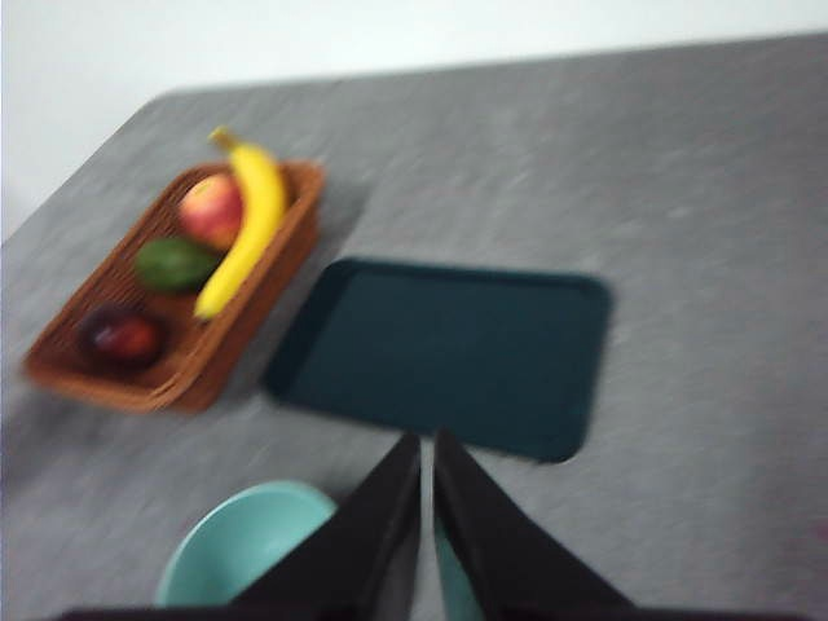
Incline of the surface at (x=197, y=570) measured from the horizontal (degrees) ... 62
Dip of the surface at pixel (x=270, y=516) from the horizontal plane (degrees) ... 71
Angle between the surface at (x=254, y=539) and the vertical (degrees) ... 32
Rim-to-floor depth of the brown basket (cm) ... 5.2
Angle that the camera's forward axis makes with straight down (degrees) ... 43
